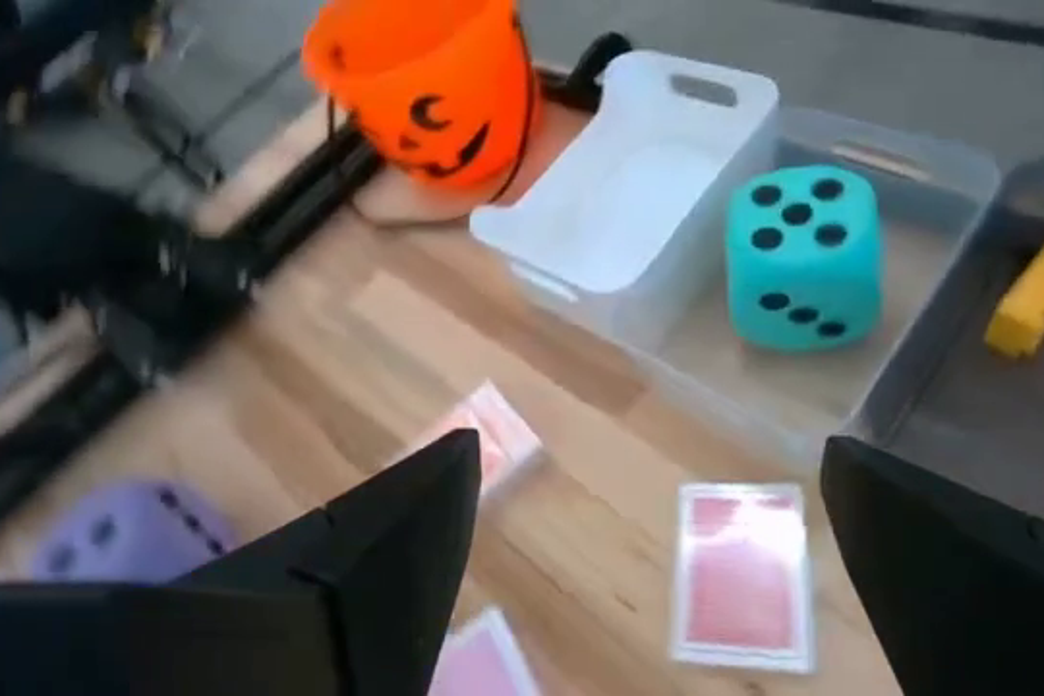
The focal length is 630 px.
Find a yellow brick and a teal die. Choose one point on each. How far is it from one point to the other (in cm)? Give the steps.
Yellow brick: at (1039, 290), depth ~ 33.4 cm
Teal die: at (803, 256), depth ~ 32.5 cm
Offset across the image ~ 13.2 cm
Depth offset = 33.4 - 32.5 = 0.9 cm
Distance = sqrt(offset across the image**2 + depth offset**2) = sqrt(13.2**2 + 0.9**2) = 13.2 cm
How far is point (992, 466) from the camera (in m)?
0.330
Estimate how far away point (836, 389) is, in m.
0.373
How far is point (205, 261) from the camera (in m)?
0.545
